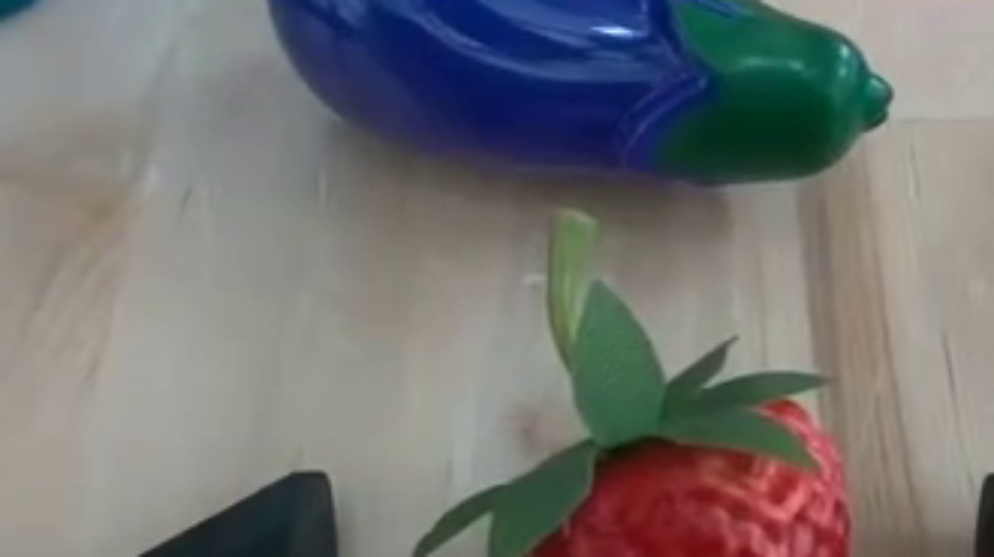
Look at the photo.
1. To avoid the purple eggplant, does the gripper go right or left? Format: JSON
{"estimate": "right"}
2. Would the red toy strawberry at x=688, y=549 have to shift to the right or to the left to be centred horizontally in the shot? Format: JSON
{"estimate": "left"}
3. From the red toy strawberry at x=688, y=549, which vertical direction in the image leads to the purple eggplant? Say up or down. Format: JSON
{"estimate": "up"}
4. i'm wondering: would 30 millimeters forward leave the fingertips short of the purple eggplant? Format: JSON
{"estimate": false}
